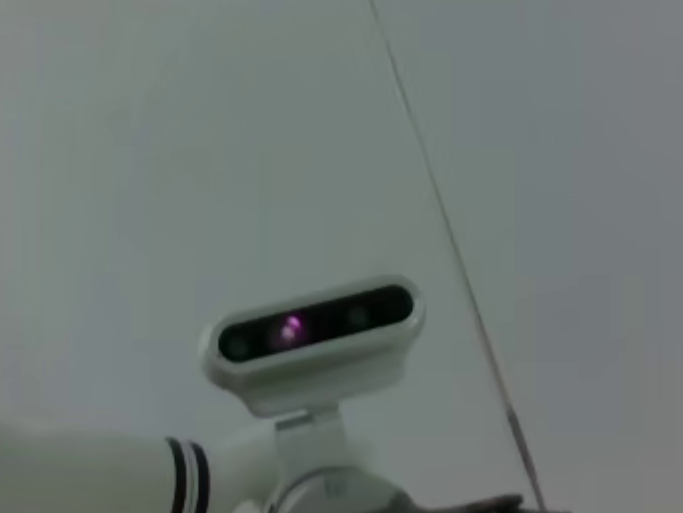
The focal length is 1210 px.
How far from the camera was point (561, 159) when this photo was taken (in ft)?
2.853

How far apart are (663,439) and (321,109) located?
332 millimetres

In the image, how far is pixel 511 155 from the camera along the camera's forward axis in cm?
86.8

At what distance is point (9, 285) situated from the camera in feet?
2.812

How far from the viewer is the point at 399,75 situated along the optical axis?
870mm

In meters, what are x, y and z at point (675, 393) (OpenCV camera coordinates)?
(0.231, 0.095, 0.860)

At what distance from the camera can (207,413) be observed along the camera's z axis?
85.7cm

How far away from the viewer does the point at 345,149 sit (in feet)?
2.842

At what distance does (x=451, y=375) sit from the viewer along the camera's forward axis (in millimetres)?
861

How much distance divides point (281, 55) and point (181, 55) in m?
0.073

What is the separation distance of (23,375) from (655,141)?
1.567 feet

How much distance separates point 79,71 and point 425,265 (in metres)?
0.287

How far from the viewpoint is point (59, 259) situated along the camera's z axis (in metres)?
0.859

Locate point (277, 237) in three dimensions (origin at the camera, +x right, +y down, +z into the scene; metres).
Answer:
(-0.046, -0.014, 0.862)

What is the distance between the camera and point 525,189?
34.11 inches

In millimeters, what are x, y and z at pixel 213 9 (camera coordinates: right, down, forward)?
(-93, -180, 875)

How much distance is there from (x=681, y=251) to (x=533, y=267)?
103 millimetres

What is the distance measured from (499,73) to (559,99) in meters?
0.046
